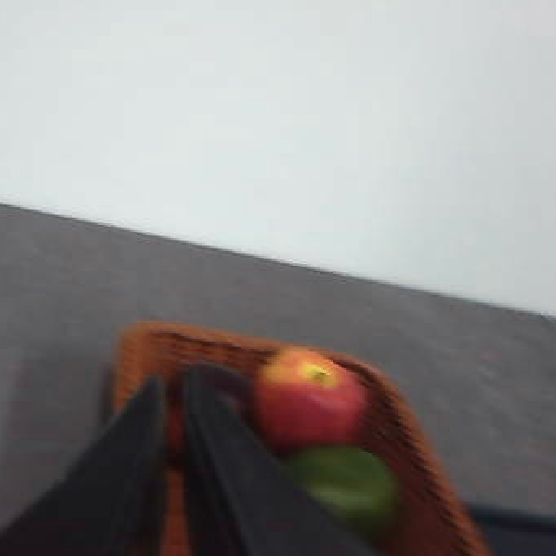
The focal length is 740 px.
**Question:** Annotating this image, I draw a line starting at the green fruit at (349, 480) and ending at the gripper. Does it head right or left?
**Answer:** left

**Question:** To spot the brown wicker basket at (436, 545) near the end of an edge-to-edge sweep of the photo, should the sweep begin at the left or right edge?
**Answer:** left

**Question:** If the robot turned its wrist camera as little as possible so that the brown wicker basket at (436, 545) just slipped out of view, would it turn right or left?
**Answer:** left

